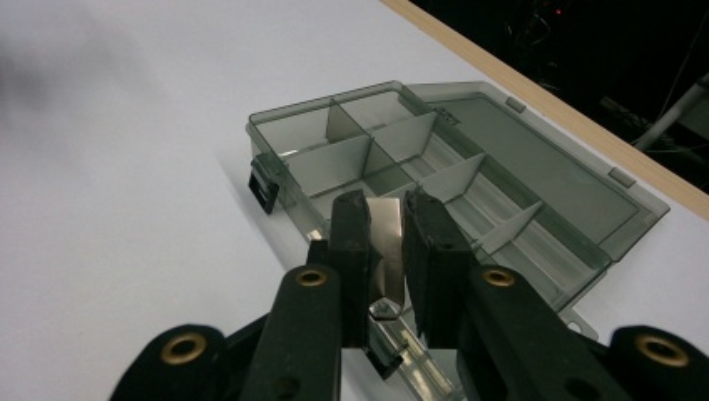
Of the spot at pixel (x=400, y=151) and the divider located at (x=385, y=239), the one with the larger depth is the spot at pixel (x=400, y=151).
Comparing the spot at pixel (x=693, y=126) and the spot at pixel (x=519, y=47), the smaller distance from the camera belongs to the spot at pixel (x=693, y=126).
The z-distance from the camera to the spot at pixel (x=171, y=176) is 24.3 cm.
